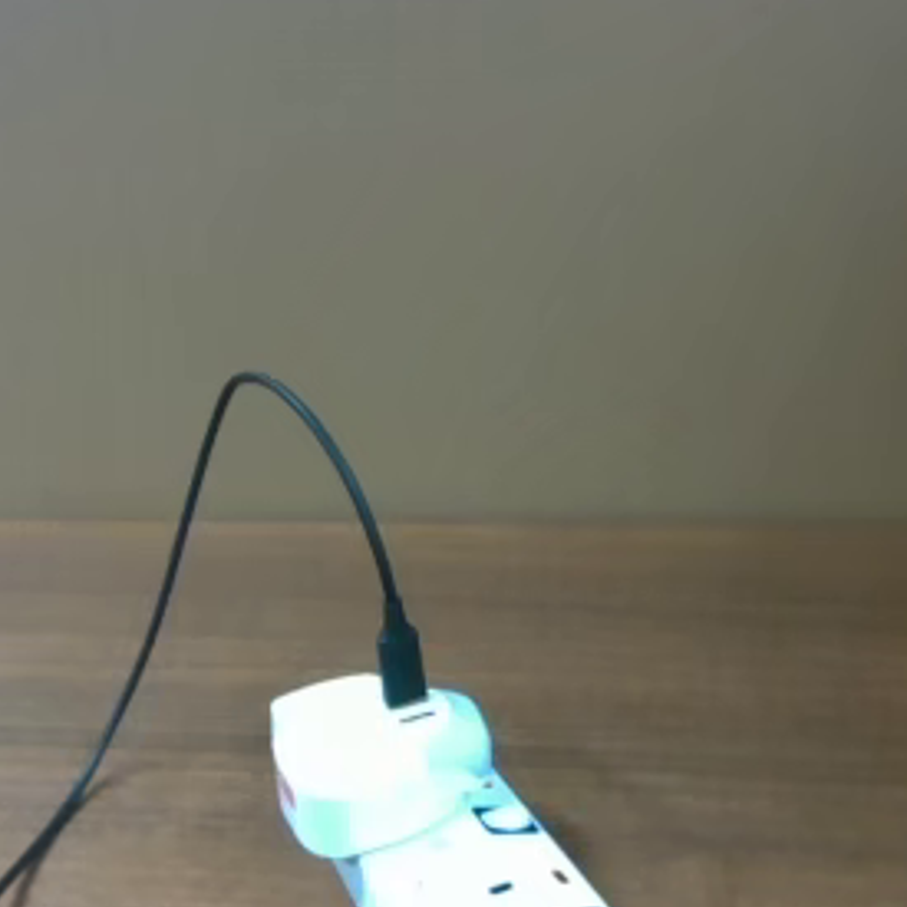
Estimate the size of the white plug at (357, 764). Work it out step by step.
Actual size ≈ 6.8 cm
Opposite edges: (280, 780), (487, 739)
Size in the image = sqrt((487 - 280)^2 + (780 - 739)^2) = 211 px
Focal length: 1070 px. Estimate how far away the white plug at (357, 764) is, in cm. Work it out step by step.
Depth = focal length * actual size / size in the image = 1070 * 6.8 / 211 = 34.5 cm
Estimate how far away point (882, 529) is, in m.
0.626
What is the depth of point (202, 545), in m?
0.623
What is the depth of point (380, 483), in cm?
65.1
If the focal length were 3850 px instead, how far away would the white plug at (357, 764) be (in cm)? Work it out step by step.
Depth = focal length * actual size / size in the image = 3850 * 6.8 / 211 = 124.1 cm
